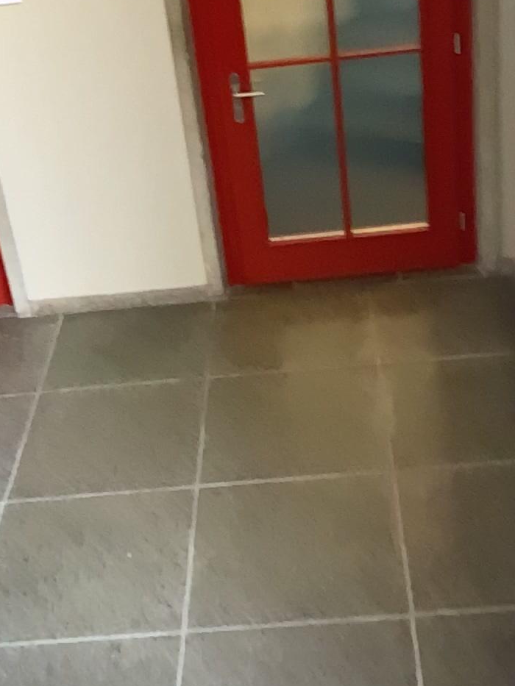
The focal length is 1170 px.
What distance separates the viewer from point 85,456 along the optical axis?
4.63 m

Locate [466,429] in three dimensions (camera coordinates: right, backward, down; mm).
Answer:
(791, -4498, 325)

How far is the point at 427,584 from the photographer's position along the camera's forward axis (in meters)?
3.87

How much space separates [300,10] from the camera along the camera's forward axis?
4826 millimetres

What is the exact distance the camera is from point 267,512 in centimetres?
426

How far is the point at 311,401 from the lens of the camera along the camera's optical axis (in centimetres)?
480

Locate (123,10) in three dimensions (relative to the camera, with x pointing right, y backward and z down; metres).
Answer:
(-0.55, -4.72, -1.37)

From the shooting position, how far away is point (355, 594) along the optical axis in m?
3.89

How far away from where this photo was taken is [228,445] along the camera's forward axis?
15.1 ft

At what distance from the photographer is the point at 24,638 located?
153 inches

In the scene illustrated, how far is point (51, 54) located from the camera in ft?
15.9
